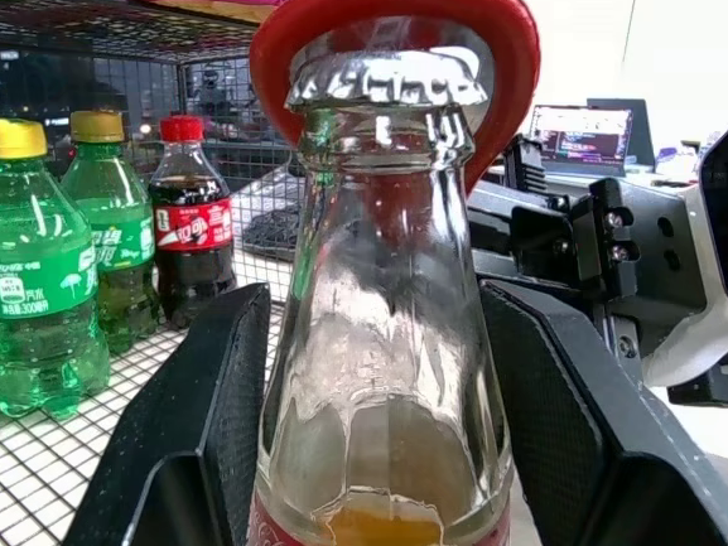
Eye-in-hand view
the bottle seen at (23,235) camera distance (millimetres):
256
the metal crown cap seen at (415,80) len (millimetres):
28
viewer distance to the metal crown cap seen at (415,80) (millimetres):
73
